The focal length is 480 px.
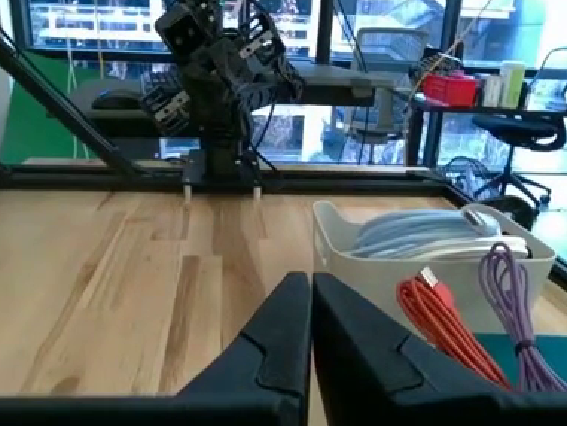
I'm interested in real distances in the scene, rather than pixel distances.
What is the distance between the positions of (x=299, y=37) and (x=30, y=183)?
9.238 feet

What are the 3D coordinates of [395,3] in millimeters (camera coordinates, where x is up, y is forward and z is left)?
(1511, 3485, -804)

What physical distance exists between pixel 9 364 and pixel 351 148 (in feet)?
10.812

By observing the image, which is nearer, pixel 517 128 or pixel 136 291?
pixel 136 291

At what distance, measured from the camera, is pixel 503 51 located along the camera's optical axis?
3649 mm

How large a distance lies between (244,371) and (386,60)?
135.78 inches

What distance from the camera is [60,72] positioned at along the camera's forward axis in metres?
3.315

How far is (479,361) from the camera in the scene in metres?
0.286

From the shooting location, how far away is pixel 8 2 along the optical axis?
3.245 meters

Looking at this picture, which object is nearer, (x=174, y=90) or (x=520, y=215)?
(x=174, y=90)

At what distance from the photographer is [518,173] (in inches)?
148.85

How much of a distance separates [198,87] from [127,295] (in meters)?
0.255

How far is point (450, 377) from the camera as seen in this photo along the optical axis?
0.062 metres

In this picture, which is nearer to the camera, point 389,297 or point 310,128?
point 389,297

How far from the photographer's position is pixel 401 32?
3.217 m

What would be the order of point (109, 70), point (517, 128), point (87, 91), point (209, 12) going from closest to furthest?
1. point (209, 12)
2. point (87, 91)
3. point (517, 128)
4. point (109, 70)

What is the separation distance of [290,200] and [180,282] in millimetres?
292

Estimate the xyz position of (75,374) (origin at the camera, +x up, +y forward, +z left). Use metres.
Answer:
(-0.118, 0.349, 0.153)

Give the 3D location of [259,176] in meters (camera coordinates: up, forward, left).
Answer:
(0.058, 0.763, 0.038)

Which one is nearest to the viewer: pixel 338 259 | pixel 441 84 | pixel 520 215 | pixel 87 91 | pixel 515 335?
pixel 515 335

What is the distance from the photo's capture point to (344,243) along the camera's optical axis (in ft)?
1.700

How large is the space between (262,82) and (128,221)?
0.364 m

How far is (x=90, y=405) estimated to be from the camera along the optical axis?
3.5 cm
